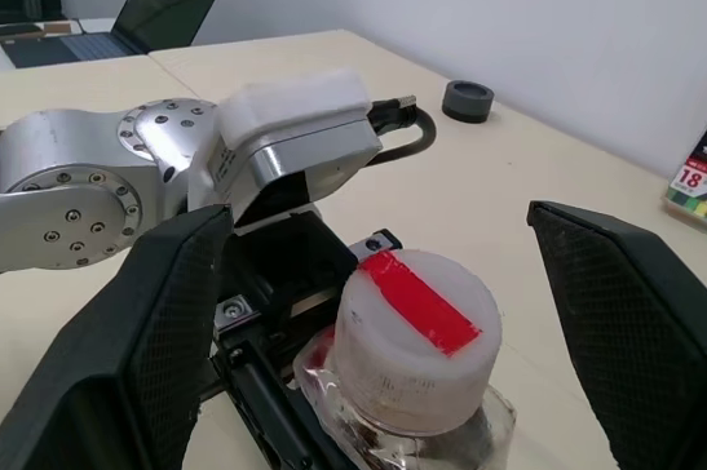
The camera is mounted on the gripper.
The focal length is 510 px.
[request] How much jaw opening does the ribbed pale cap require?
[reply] 3.9 cm
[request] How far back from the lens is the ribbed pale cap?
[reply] 11.4 cm
